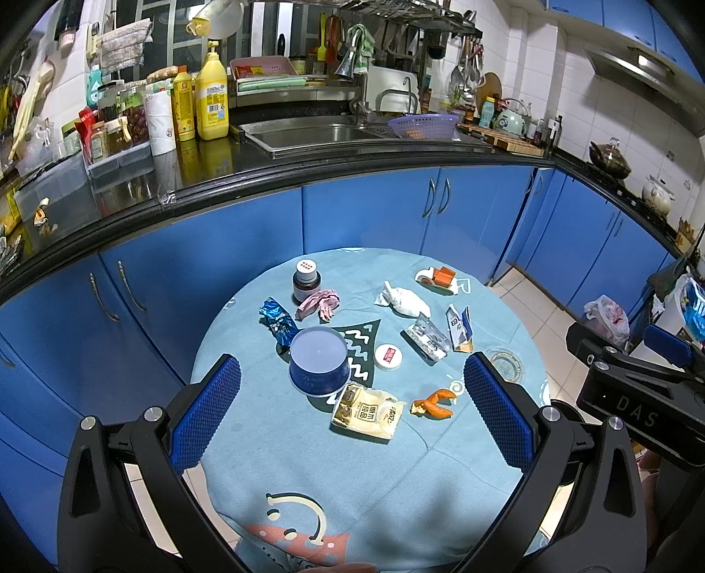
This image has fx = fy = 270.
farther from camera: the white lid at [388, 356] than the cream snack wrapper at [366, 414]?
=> Yes
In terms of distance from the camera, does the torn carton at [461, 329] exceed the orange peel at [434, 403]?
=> Yes
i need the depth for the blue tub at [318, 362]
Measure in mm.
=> 310
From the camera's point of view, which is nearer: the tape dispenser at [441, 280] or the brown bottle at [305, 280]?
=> brown bottle
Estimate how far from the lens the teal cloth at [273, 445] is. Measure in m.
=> 0.271
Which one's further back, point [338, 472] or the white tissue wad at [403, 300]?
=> white tissue wad at [403, 300]
